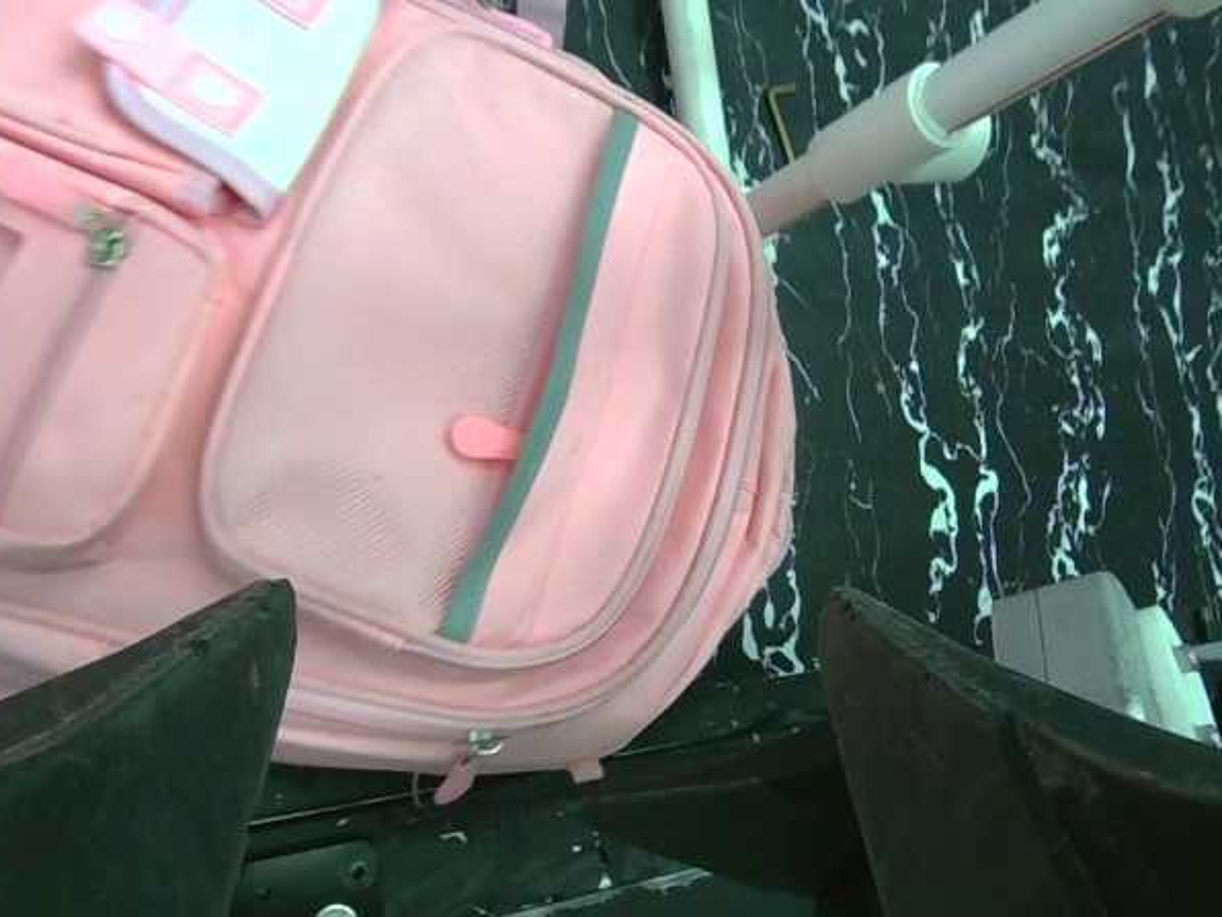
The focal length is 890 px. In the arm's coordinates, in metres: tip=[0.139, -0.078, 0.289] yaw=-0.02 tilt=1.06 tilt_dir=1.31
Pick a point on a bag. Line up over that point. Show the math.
Bag: pixel (228, 292)
Going straight down, the gripper lands at: (387, 610)
Offset right in the picture ≈ -0.050 m
Offset up in the picture ≈ 0.099 m
Picture right, in the arm's axes = (cos(yaw), sin(yaw)) = (cos(-0.02), sin(-0.02)) = (1.000, -0.020)
Picture up, in the arm's axes = (-sin(yaw), cos(yaw)) = (0.020, 1.000)
Move = offset right * picture right + offset up * picture up = -0.050 * (1.000, -0.020) + 0.099 * (0.020, 1.000) = (-0.048, 0.100) m
New position = tip + move = (0.139, -0.078) + (-0.048, 0.100) = (0.091, 0.022) m
Distance to move = sqrt((-0.048)^2 + 0.100^2) = 0.111 m
Already lined up (within 0.02 m)? 0.111 >= 0.02, so no
